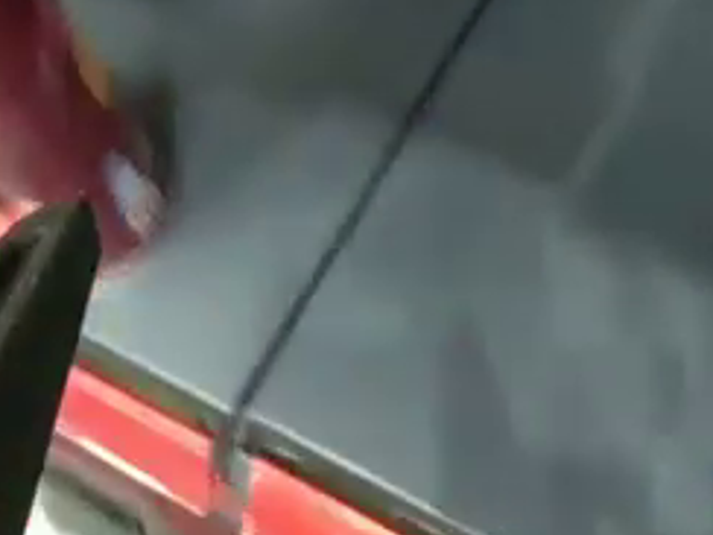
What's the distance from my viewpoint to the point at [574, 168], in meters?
Approx. 0.33 meters.
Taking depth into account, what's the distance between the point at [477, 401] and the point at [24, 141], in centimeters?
Approx. 16 centimeters.
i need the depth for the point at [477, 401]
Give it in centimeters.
Approx. 30 centimeters.
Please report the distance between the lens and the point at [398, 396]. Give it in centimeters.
Approx. 31 centimeters.
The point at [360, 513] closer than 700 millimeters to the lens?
Yes.
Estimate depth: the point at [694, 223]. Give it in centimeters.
Approx. 32 centimeters.
